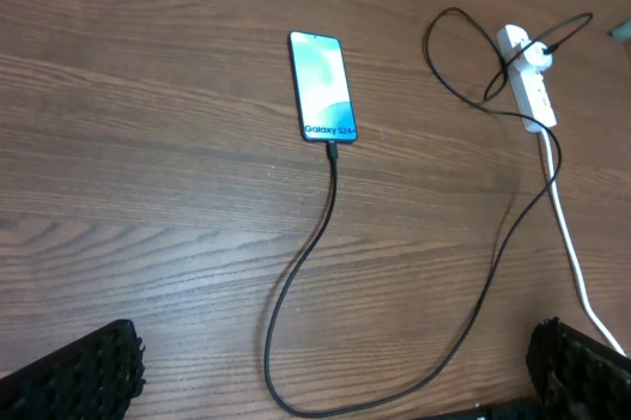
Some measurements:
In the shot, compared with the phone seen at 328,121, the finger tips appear lower.
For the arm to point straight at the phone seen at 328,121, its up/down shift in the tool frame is 0.049 m down.
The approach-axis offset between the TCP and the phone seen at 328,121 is 0.417 m.
